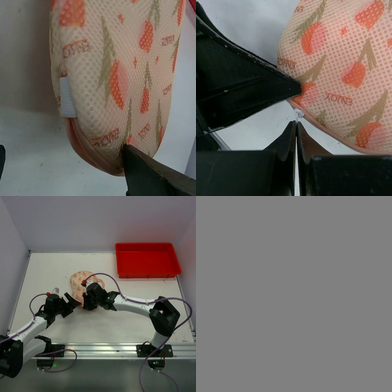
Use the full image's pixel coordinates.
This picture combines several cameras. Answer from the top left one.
### what's the side-to-side gap from the fingers to the laundry bag seen at (119, 59)
0.03 metres right.

### Tell me the along-axis distance from the gripper's tips to the laundry bag seen at (119, 59).
0.03 metres.

